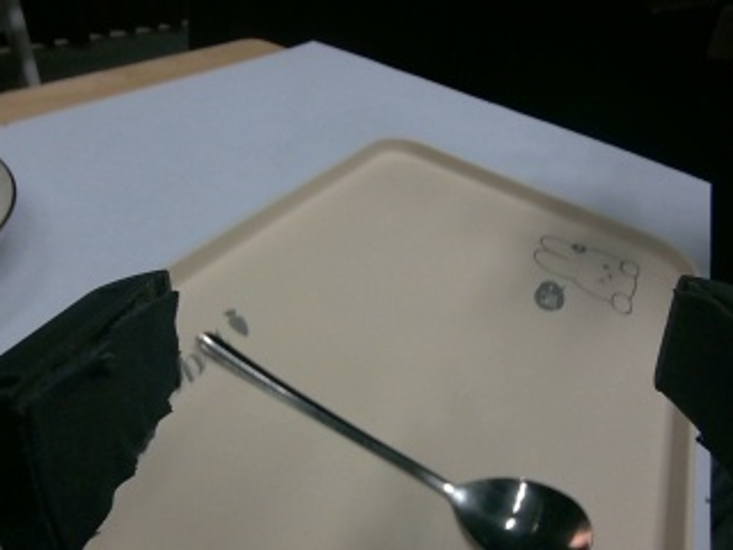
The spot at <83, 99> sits 18 inches from the camera.
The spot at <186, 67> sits 22 inches from the camera.
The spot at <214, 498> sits 7 inches from the camera.
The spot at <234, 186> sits 14 inches from the camera.
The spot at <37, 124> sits 15 inches from the camera.
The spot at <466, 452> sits 9 inches from the camera.
